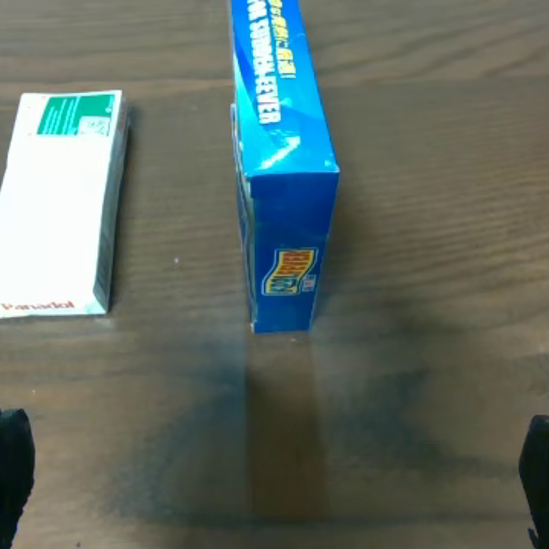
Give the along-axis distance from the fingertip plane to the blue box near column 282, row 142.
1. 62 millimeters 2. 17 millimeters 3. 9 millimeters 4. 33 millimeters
1

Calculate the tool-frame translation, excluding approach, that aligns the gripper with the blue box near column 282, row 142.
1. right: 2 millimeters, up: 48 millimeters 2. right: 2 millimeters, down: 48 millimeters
1

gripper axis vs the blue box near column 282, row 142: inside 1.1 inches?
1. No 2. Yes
1

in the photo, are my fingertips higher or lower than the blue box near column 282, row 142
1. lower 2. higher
1

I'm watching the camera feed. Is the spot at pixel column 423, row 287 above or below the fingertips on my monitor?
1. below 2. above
2

